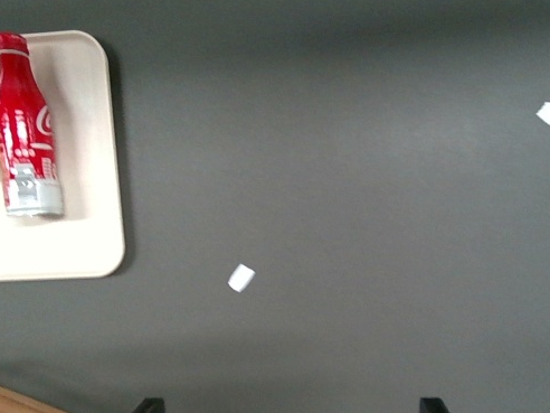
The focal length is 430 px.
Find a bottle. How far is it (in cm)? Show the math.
Pixel: (20, 111)
Opposite edges: (9, 32), (35, 215)
Size in the image = √((35 − 9)² + (215 − 32)²) = 185 px
Actual size ≈ 18.8 cm
Distance = focal length × actual size / size in the image = 430 × 18.8 / 185 = 43.7 cm
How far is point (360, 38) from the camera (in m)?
0.460
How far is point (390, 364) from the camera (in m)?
0.486
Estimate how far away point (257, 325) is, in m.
0.490
